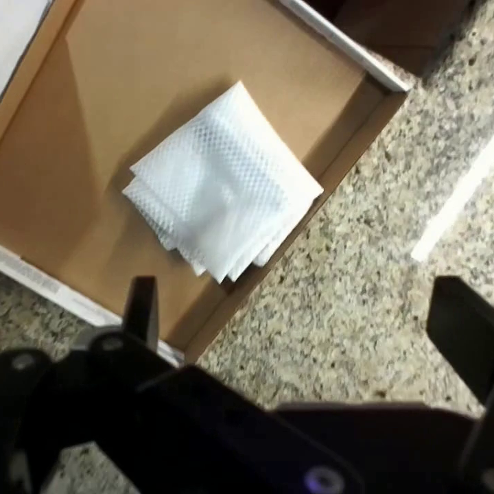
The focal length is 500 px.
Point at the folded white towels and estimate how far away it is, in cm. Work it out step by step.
Pixel: (228, 185)
Edge pixels: (160, 242), (286, 145)
Size in the image = sqrt((286 - 160)^2 + (242 - 145)^2) = 159 px
Real size: about 17.4 cm
Depth = focal length * real size / size in the image = 500 * 17.4 / 159 = 54.7 cm
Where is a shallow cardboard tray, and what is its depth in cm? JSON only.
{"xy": [36, 138], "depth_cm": 54.2}
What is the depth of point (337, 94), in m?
0.53
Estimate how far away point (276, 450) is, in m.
0.07
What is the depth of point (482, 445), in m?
0.07
